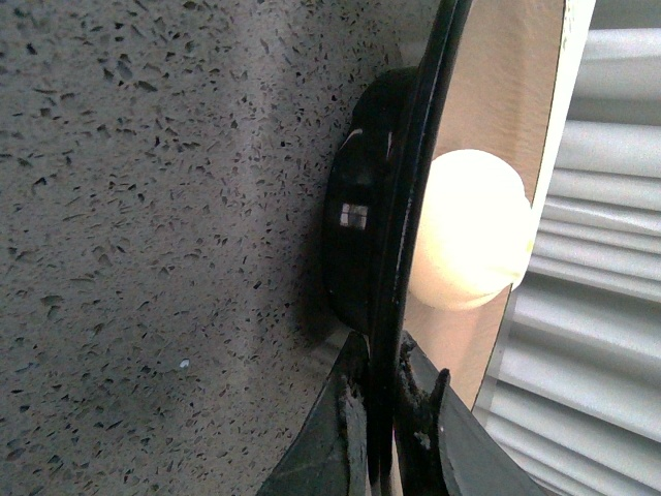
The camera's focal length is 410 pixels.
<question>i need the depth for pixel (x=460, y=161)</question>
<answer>~12.7 cm</answer>
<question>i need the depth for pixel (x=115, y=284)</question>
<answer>~8.5 cm</answer>
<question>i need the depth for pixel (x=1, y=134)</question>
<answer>~6.5 cm</answer>
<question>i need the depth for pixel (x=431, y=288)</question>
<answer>~13.1 cm</answer>
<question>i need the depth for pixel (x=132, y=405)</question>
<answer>~9.6 cm</answer>
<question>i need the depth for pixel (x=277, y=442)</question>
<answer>~14.6 cm</answer>
